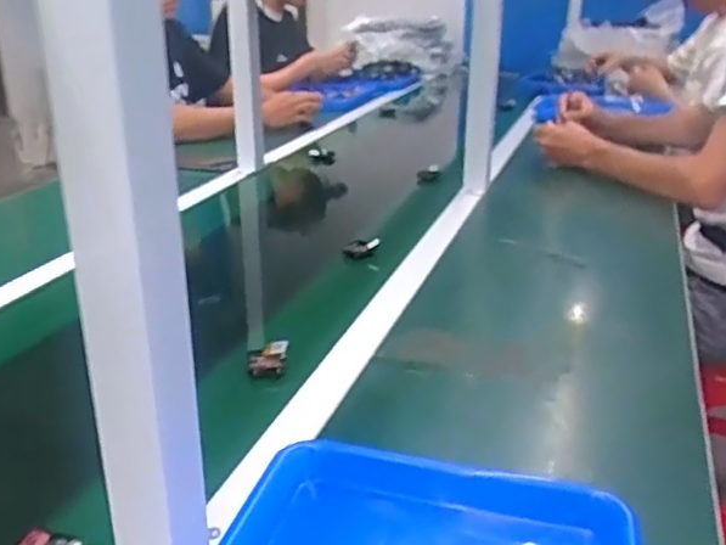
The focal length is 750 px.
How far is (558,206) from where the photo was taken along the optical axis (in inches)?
63.67

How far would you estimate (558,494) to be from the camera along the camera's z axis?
517mm

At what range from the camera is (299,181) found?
2668 mm

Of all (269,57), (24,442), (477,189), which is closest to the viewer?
(24,442)

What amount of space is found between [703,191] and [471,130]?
1.361 ft

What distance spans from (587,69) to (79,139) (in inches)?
96.58

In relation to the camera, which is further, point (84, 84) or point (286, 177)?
point (286, 177)

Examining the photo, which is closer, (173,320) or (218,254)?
(173,320)

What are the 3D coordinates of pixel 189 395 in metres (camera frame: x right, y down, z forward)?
(-0.096, 0.068, 0.410)

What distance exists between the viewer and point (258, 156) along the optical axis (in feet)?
4.83

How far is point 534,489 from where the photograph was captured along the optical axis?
52.6cm

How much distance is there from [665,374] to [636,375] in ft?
0.18

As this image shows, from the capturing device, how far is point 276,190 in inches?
105.79

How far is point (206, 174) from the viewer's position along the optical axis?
158.8 centimetres

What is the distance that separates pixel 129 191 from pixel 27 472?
61.5 cm

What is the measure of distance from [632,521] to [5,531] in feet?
2.19

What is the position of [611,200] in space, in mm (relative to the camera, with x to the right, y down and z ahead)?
(480, -140, 1484)

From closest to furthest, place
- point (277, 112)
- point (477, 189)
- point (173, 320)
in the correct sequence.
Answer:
1. point (173, 320)
2. point (477, 189)
3. point (277, 112)

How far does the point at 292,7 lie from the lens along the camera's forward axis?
2603 millimetres

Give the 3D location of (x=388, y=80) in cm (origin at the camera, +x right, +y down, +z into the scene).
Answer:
(8.8, -66.7, 261.6)

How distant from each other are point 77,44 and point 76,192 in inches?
2.74

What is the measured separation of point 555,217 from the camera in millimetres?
1644

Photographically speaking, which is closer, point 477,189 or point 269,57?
point 477,189
